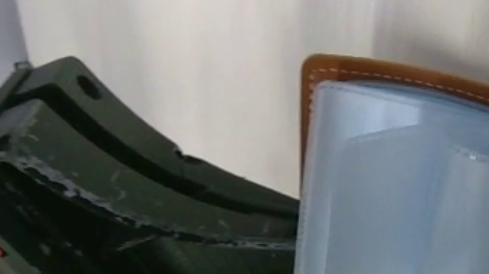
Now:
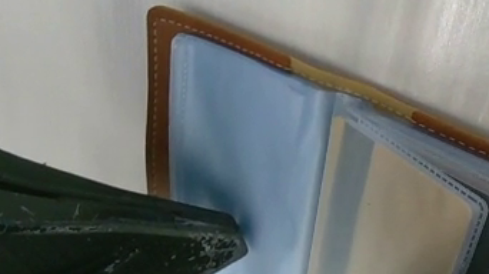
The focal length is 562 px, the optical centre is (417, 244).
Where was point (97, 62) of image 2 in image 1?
[298, 80]
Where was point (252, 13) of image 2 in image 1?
[463, 41]
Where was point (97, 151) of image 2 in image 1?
[288, 165]
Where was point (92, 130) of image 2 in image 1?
[285, 144]
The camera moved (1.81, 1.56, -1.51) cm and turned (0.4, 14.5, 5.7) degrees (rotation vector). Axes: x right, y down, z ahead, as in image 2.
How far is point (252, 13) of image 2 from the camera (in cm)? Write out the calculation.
Same point in image 1: (463, 41)
Lens distortion: small
With the camera's turn undone = (463, 41) rotated by (-0.4, -14.5, -5.7) degrees = (299, 46)
Parallax in x = 299 - 252 = 47 px
Pixels from centre = 299 - 417 = -118 px
Depth = (focal length * move right - pixels from centre * move ahead) / parallax = (562 * 1.81 - (-118) * (-1.51)) / 47 = (1017.22 - 178.18) / 47 = 839.04 / 47 = 17.9 cm
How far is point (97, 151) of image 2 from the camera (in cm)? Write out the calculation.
Same point in image 1: (288, 165)
Lens distortion: small
With the camera's turn undone = (288, 165) rotated by (-0.4, -14.5, -5.7) degrees = (118, 183)
Parallax in y = 183 - 151 = 32 px
Pixels from centre = 183 - 244 = -61 px
Depth = (focal length * move down - pixels from centre * move ahead) / parallax = (562 * 1.56 - (-61) * (-1.51)) / 32 = (876.72 - 92.11) / 32 = 784.61 / 32 = 24.5 cm
